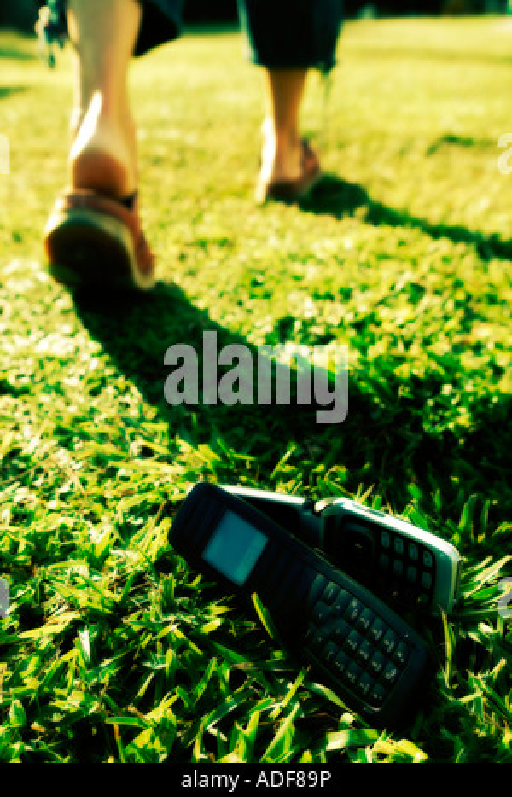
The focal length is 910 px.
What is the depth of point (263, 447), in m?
0.634
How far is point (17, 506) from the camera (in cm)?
59.5
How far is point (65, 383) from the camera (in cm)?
69.2
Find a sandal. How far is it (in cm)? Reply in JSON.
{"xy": [98, 243], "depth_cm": 70.3}
